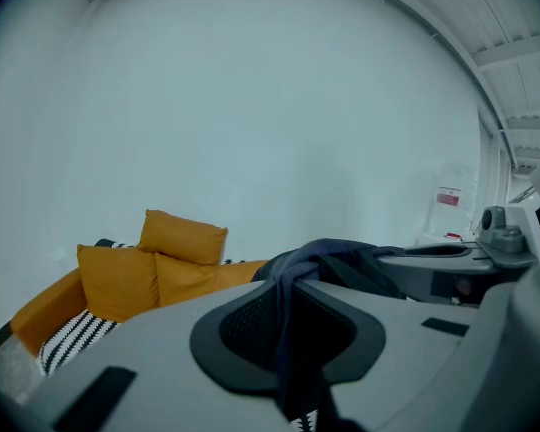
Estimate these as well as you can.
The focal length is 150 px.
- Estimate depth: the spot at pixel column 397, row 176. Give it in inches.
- 25.5 inches.
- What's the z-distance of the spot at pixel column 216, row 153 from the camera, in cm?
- 56.9 centimetres.
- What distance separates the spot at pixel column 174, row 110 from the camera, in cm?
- 50.7 centimetres.
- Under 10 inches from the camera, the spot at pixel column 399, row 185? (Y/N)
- N.
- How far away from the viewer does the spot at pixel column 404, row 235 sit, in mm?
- 731 millimetres.
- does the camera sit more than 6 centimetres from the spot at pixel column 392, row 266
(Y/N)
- Y.
